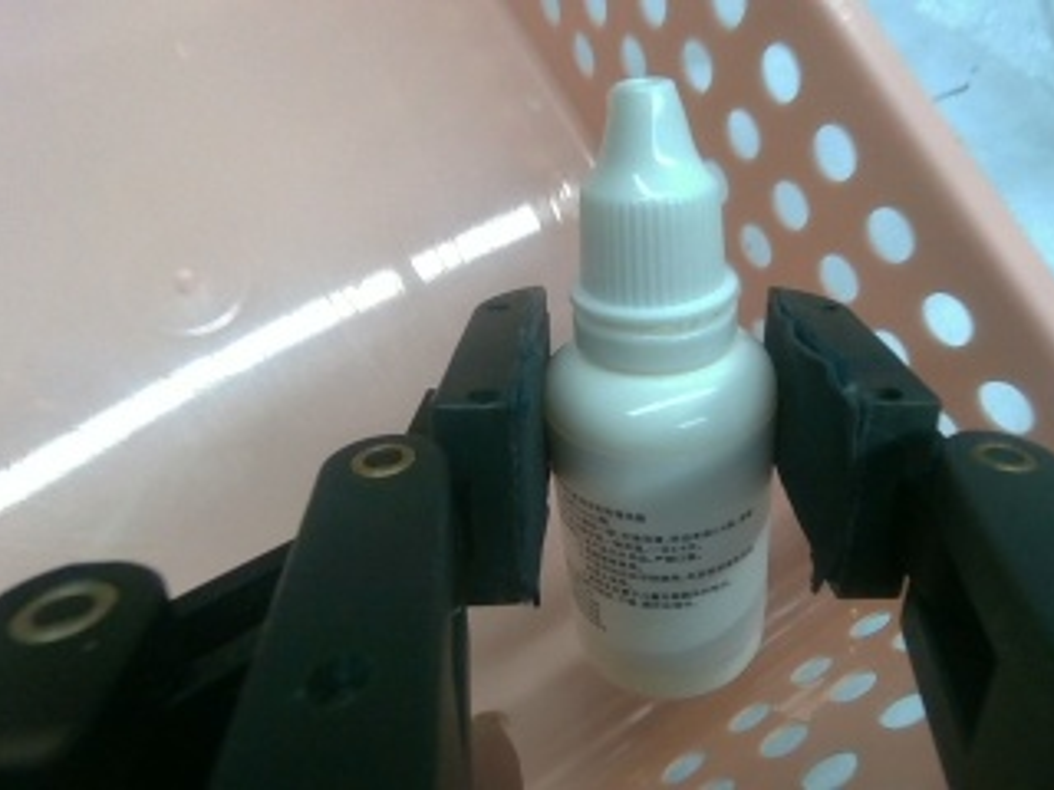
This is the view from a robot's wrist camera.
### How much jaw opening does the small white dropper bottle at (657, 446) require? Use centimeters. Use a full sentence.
The true width of the small white dropper bottle at (657, 446) is 3.1 cm.

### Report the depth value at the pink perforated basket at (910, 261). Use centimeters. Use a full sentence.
Along the camera's viewing axis, the pink perforated basket at (910, 261) is 10.5 cm out.

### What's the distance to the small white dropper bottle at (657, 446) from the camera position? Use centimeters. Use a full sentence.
Measured from the camera, the small white dropper bottle at (657, 446) is 9.2 cm away.

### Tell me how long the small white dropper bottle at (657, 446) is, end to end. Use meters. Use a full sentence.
At full length, the small white dropper bottle at (657, 446) measures close to 0.091 m.

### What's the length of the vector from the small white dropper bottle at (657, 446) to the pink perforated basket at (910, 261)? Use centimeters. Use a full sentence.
The direct distance between the small white dropper bottle at (657, 446) and the pink perforated basket at (910, 261) works out to 4.8 cm.

